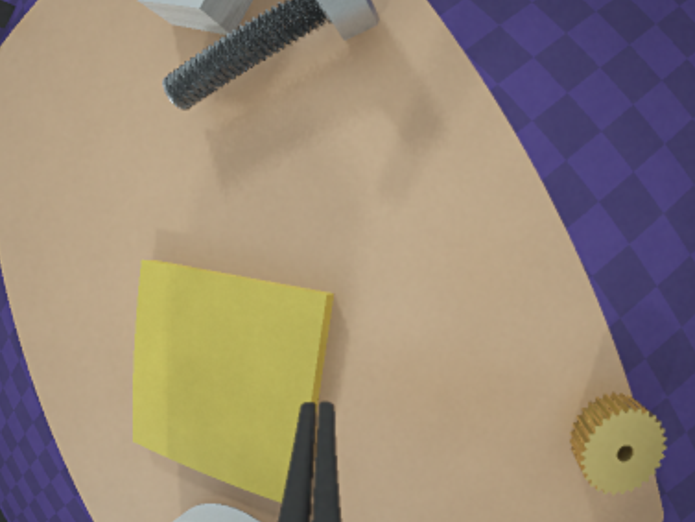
Question: Using depth, how far is the gear located at x=612, y=434 from the bolt located at x=279, y=30, in centimeters?
Answer: 19.7 centimetres

Question: The spot at pixel x=187, y=292: less than 7.6 centimetres from camera?
Answer: no

Question: Seen from the camera, which is farther off, the bolt located at x=279, y=30 or the gear located at x=612, y=434?
Answer: the bolt

